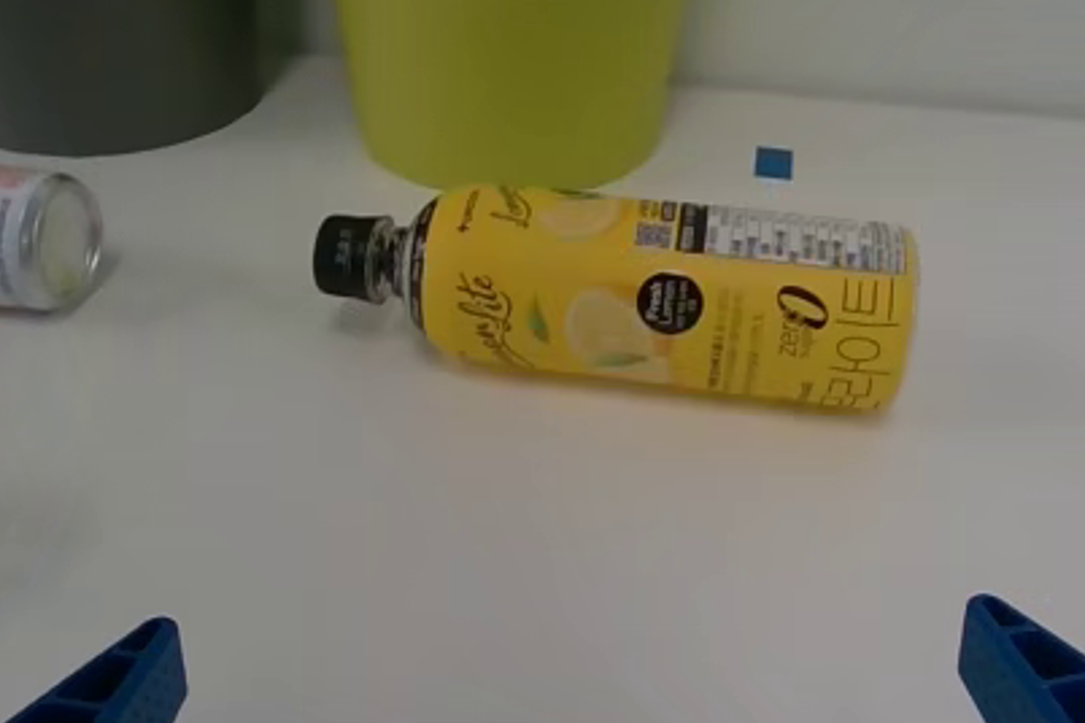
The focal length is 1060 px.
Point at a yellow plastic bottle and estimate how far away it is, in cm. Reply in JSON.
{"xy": [562, 284], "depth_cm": 34.8}
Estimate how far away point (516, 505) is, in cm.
32.9
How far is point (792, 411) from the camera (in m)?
0.374
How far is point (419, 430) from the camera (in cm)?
35.8
